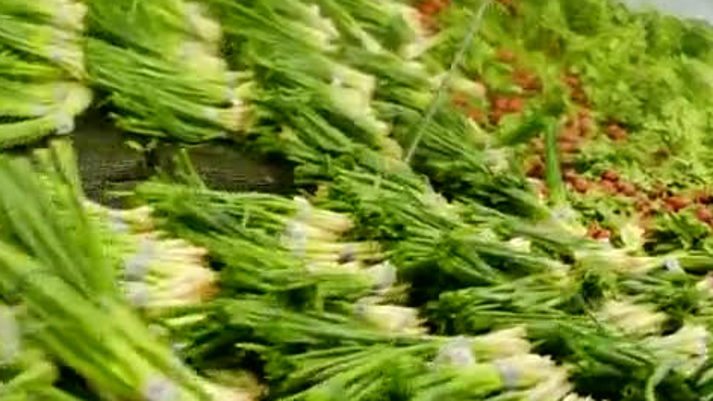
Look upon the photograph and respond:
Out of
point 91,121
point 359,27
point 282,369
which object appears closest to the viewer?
point 282,369

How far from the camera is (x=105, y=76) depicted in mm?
2459

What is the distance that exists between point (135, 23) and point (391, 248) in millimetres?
713

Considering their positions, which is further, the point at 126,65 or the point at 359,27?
the point at 359,27

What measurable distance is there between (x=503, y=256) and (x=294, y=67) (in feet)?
2.14

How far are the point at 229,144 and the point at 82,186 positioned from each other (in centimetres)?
41

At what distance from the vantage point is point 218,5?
278 centimetres

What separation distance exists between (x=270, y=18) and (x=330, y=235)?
2.23 feet

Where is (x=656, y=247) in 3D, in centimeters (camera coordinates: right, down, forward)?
(64, 10, 280)

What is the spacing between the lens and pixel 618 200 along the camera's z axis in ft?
9.34

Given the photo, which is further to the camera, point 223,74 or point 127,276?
point 223,74

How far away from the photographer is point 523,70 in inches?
125

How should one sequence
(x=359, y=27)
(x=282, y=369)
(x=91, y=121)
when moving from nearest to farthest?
(x=282, y=369), (x=91, y=121), (x=359, y=27)

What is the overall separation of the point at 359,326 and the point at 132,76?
0.76 m

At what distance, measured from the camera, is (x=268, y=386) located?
6.17 ft

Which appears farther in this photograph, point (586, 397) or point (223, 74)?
point (223, 74)

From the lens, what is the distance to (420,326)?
2169mm

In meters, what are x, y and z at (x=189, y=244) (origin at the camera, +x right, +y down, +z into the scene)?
(-0.26, 0.07, 2.09)

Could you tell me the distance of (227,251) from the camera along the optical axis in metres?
2.05

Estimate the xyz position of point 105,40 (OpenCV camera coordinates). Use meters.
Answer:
(-0.48, -0.31, 2.55)

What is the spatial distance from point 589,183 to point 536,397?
38.2 inches

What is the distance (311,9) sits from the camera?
2.89m

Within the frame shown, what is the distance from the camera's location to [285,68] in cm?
264
